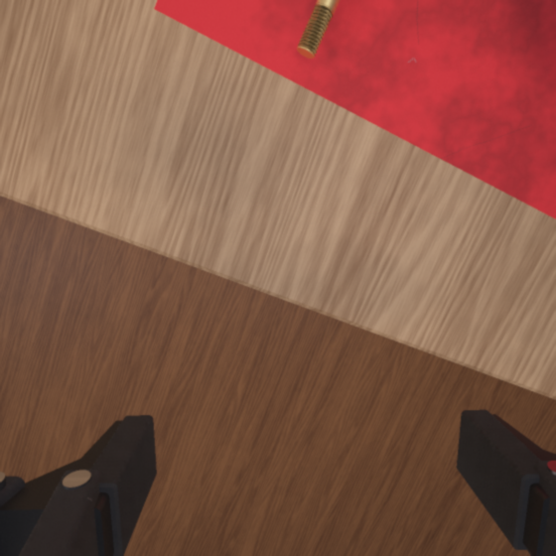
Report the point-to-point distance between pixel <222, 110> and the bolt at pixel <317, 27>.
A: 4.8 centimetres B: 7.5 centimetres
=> A
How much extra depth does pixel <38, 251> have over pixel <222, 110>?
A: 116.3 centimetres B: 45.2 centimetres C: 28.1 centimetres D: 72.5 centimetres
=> D
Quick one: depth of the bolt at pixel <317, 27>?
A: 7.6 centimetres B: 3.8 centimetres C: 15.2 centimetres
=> C
